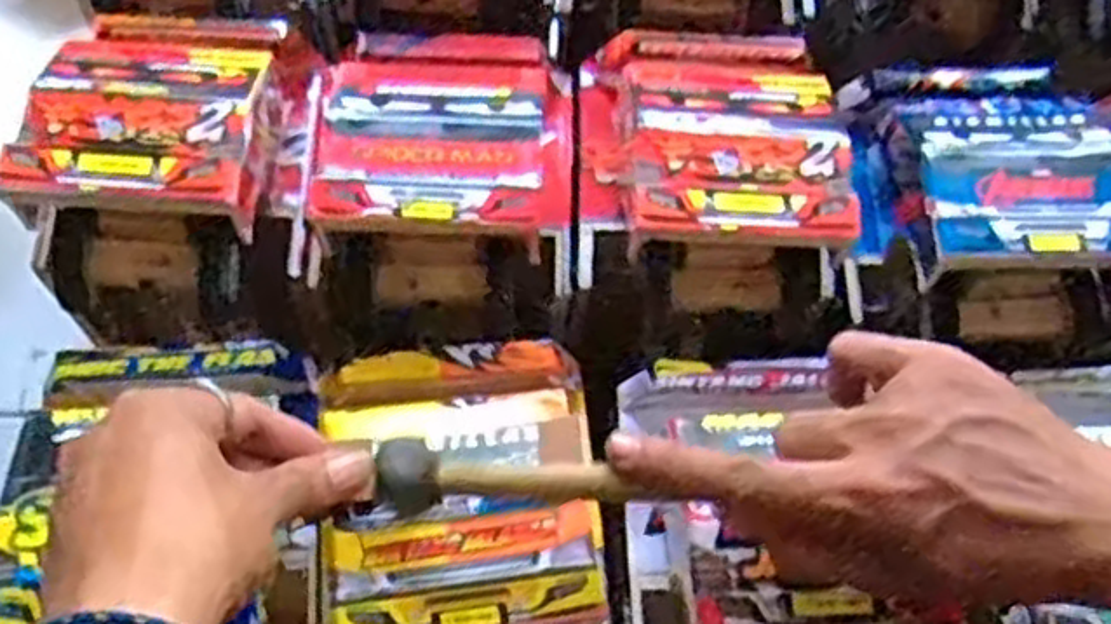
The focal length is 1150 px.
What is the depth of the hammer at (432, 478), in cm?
40.9
